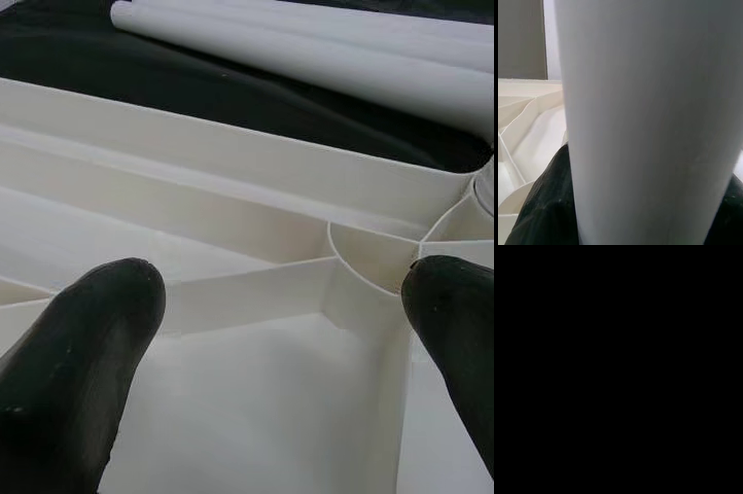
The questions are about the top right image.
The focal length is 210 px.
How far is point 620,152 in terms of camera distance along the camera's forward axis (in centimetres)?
5.1

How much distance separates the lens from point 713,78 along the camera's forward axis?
4.5cm

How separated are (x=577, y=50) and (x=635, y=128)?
0.023 m

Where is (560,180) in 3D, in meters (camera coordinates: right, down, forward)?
(-0.018, 0.017, 0.061)

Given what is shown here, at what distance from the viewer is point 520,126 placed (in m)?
0.303

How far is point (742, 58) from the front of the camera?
0.044m

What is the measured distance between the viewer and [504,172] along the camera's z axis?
0.785 ft

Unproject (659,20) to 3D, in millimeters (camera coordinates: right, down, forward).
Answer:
(8, -20, 41)

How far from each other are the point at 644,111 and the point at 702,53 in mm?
17

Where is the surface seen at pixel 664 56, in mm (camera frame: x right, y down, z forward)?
(9, -14, 43)

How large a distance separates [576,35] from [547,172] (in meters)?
0.044

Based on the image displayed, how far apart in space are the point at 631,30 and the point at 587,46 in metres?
0.011

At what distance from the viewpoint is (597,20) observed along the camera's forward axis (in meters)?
0.043

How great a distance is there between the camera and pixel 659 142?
0.162ft

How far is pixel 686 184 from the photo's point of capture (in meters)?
0.055

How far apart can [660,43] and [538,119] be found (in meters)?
0.357

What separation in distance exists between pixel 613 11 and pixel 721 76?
0.086ft

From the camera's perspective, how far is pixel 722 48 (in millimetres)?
43
